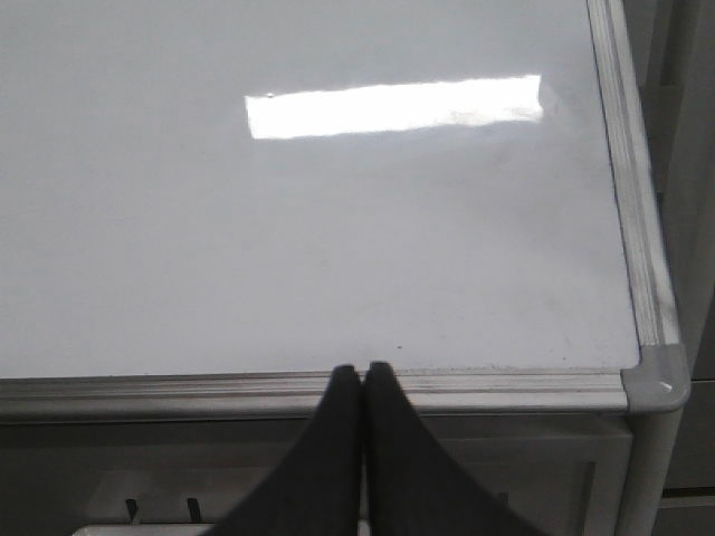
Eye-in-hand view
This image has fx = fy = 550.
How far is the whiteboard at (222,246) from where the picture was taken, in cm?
29.1
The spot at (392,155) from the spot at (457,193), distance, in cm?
4.2
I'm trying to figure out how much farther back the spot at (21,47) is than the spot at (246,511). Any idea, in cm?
25.8
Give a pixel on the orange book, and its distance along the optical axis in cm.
Not visible.
